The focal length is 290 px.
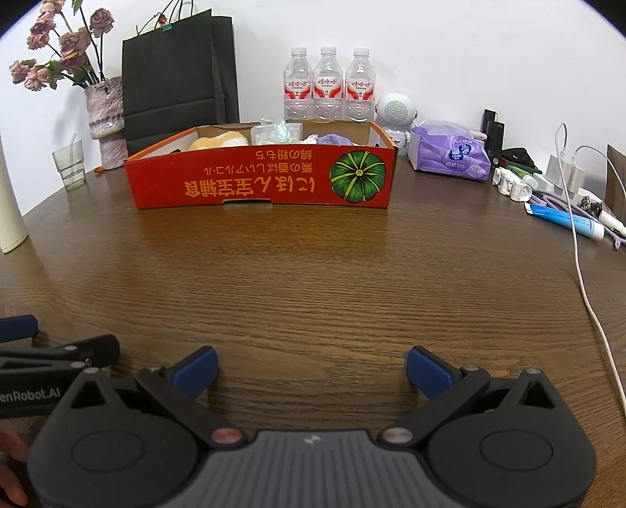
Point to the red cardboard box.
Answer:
[262,182]

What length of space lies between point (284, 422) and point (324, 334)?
0.060 meters

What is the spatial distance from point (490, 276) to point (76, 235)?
0.470 meters

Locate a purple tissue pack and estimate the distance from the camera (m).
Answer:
[450,154], 0.399 m

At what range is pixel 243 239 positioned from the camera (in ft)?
0.838

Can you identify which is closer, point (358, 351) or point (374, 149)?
point (358, 351)

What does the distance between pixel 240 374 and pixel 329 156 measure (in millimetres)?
222

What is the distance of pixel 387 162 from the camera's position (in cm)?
27.1

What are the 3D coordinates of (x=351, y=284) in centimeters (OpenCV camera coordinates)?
(2.7, 0.2, 20.5)

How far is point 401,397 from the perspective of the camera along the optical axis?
0.136m

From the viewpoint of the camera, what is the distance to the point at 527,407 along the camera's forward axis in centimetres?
5.6

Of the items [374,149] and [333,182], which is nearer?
[374,149]

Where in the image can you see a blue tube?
(563, 221)

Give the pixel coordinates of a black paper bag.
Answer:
(178,78)

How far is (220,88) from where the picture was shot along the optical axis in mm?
455

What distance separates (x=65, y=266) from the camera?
23.0 centimetres

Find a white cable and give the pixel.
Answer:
(583, 291)

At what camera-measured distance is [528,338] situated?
0.524 feet

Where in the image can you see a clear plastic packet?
(276,131)

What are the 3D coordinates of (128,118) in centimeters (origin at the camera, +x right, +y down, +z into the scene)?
(-41.5, -36.6, 47.6)

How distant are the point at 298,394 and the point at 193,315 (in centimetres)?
8.9

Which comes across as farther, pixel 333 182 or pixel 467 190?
pixel 467 190

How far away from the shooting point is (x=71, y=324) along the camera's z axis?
6.59 inches
